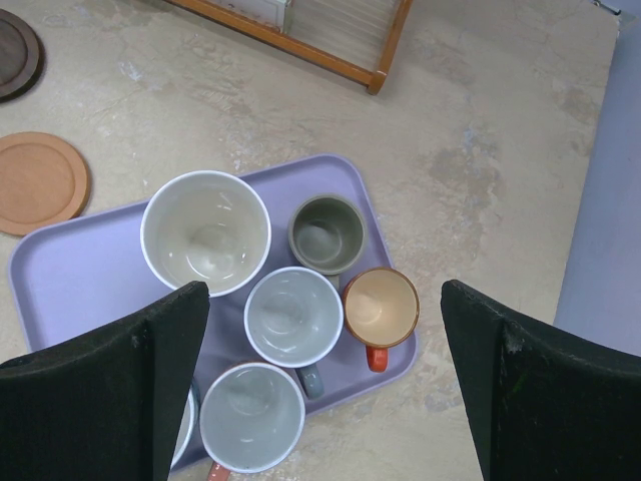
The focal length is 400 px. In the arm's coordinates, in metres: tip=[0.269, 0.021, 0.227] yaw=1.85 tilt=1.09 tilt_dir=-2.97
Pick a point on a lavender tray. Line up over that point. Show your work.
Lavender tray: pixel (92, 255)
Where the gripper would land: (281, 305)
Offset right in the image: about -0.160 m
Offset up in the image: about 0.042 m
Image right, in the arm's axes = (cos(yaw), sin(yaw)) = (cos(1.85), sin(1.85)) = (-0.276, 0.961)
Image up, in the arm's axes = (-sin(yaw), cos(yaw)) = (-0.961, -0.276)
Move = offset right * image right + offset up * image up = -0.160 * (-0.276, 0.961) + 0.042 * (-0.961, -0.276) = (0.004, -0.165) m
Target = tip + move = (0.269, 0.021) + (0.004, -0.165) = (0.273, -0.144) m
Length of the move = sqrt(0.004^2 + (-0.165)^2) = 0.165 m
Already lined up (within 0.02 m)? 0.165 >= 0.02, so no
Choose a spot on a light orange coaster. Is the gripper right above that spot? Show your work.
Light orange coaster: pixel (45, 187)
Where the gripper would land: (281, 305)
Offset right in the image: about -0.201 m
Offset up in the image: about 0.097 m
Image right, in the arm's axes = (cos(yaw), sin(yaw)) = (cos(1.85), sin(1.85)) = (-0.276, 0.961)
Image up, in the arm's axes = (-sin(yaw), cos(yaw)) = (-0.961, -0.276)
Move = offset right * image right + offset up * image up = -0.201 * (-0.276, 0.961) + 0.097 * (-0.961, -0.276) = (-0.038, -0.220) m
Target = tip + move = (0.269, 0.021) + (-0.038, -0.220) = (0.231, -0.199) m
Length of the move = sqrt((-0.038)^2 + (-0.220)^2) = 0.223 m
Lined up (within 0.02 m)? 0.223 >= 0.02, so no
